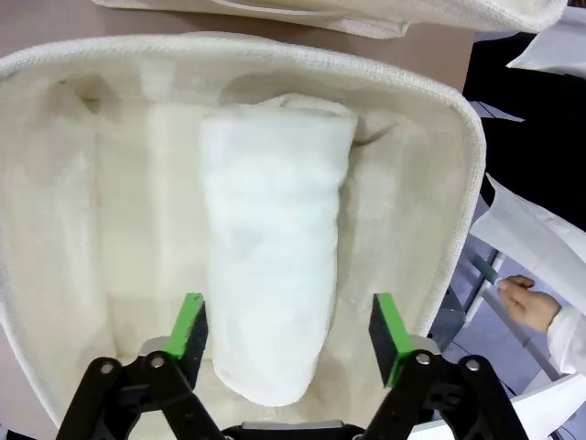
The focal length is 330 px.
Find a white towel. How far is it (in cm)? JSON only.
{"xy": [276, 248], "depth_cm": 17.8}
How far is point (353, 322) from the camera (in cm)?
24.7
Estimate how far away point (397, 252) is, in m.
0.203
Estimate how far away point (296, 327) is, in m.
0.201
